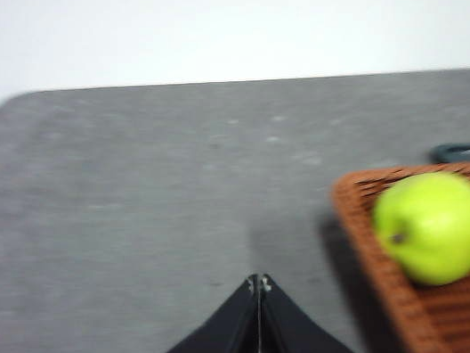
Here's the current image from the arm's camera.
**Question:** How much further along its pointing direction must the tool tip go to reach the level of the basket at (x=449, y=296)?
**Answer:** Around 4.8in to go.

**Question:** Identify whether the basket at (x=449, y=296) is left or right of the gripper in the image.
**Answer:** Right, as far as I can tell.

